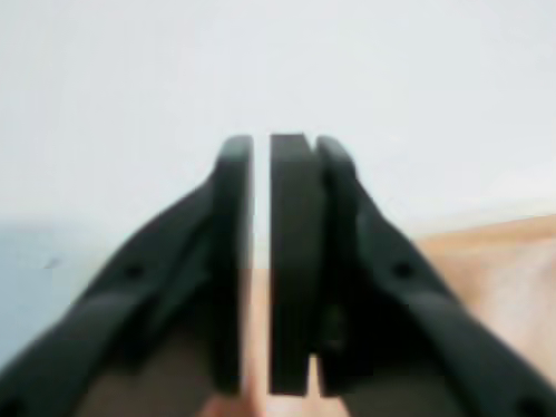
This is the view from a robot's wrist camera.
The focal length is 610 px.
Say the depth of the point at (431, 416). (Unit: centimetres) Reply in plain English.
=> From the viewpoint of this photo, the point at (431, 416) is 7.0 centimetres away.
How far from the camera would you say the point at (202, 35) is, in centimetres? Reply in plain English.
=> The camera sees the point at (202, 35) at a depth of 17.9 centimetres.
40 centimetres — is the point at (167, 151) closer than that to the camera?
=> yes
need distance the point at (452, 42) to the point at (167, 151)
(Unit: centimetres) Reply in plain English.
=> The segment joining the point at (452, 42) and the point at (167, 151) has a length of 9.0 centimetres.
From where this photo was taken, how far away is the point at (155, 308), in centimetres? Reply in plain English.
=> The z-distance from the camera to the point at (155, 308) is 7.9 centimetres.
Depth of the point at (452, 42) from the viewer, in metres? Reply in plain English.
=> The distance between the lens and the point at (452, 42) is 0.181 metres.
